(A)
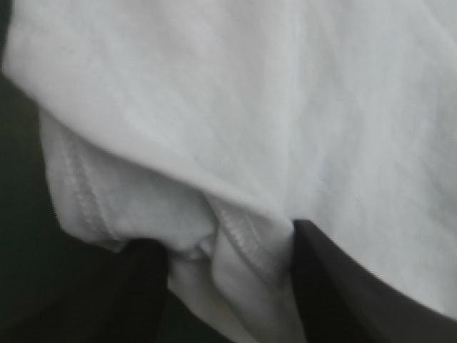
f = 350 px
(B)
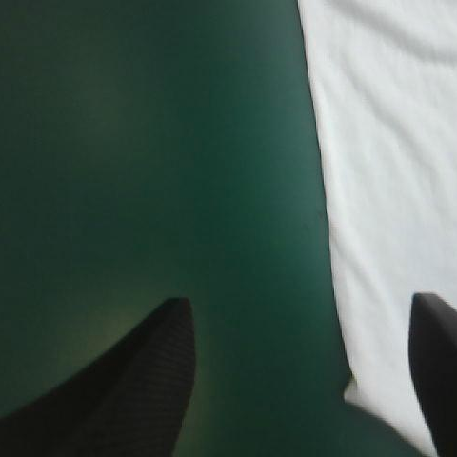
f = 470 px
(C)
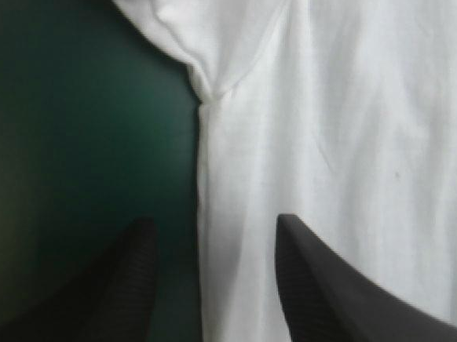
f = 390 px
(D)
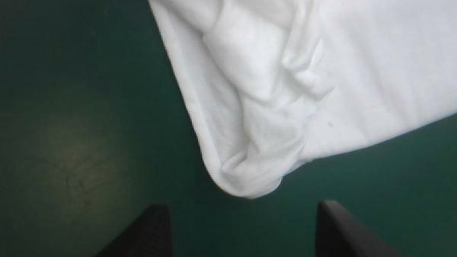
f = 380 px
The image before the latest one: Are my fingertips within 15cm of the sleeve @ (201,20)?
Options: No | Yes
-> Yes
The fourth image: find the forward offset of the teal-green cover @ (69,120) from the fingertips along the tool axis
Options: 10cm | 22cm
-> 10cm
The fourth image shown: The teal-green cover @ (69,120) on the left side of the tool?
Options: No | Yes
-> Yes
